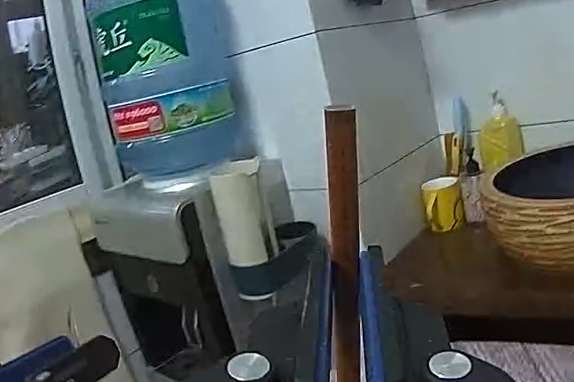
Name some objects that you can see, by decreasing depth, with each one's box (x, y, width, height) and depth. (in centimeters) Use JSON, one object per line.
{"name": "yellow soap bottle", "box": [479, 91, 46, 82], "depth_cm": 114.3}
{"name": "yellow mug", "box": [421, 176, 45, 57], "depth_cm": 113.8}

